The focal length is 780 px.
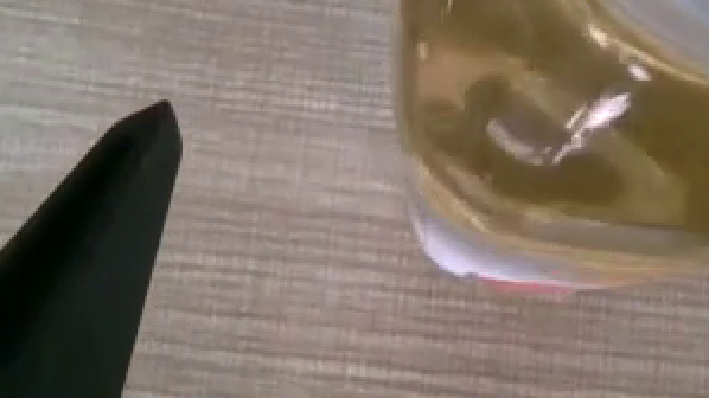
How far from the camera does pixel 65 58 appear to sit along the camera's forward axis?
0.765 feet

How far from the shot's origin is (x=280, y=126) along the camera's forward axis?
0.740 ft

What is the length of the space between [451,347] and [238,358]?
5.8 cm

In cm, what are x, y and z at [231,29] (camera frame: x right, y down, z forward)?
(-3.6, -5.1, 23.2)

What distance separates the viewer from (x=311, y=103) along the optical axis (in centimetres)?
22.6

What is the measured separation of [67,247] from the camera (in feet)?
0.305

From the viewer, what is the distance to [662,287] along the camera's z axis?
0.693 feet

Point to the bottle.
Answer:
(681, 48)

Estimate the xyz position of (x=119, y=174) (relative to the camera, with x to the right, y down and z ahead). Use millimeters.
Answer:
(-31, -3, 105)

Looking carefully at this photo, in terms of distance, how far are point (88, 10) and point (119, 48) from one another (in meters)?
0.016

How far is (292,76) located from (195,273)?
62mm

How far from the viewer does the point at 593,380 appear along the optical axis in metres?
0.209

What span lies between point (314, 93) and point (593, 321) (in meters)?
0.102

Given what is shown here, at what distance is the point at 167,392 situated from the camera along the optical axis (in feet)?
0.704

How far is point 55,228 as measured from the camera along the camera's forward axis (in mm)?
95
